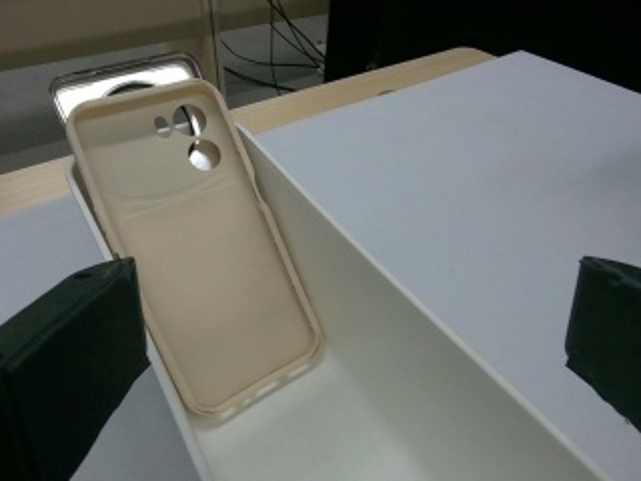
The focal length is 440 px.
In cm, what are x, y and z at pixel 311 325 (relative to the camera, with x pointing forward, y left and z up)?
(25.0, 0.5, -4.9)

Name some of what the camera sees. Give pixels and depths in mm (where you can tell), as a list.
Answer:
- beige phone case (199, 263): 233 mm
- clear case (131, 83)
- bin (377, 301): 188 mm

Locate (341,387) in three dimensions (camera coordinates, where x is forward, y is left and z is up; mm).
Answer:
(242, -12, -82)

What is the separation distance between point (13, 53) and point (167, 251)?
4.889 feet

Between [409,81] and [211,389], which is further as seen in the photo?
[409,81]

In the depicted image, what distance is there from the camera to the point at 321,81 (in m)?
2.039

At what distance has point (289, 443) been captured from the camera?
0.218 m

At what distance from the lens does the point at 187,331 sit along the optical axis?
0.741ft

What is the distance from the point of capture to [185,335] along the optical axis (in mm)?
225

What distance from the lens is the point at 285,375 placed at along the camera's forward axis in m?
0.245

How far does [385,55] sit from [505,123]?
1.132 m

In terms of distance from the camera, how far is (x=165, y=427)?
0.731 feet

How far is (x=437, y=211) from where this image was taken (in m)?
0.367

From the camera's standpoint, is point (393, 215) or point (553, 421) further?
point (393, 215)

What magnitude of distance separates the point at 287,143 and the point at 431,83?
23.2 cm

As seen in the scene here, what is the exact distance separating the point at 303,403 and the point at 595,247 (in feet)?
0.875

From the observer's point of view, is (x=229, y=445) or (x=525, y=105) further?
(x=525, y=105)

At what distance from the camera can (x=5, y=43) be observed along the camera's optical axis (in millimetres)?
1279
